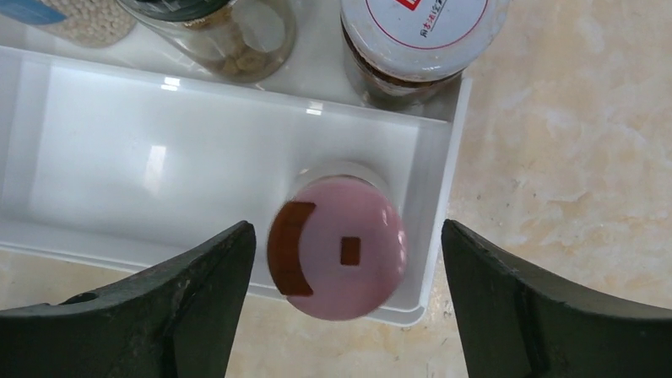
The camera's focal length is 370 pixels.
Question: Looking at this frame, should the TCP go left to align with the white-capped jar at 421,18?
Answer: No.

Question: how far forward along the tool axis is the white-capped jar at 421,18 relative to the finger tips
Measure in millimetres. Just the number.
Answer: 45

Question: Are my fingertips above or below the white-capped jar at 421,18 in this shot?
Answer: Below.

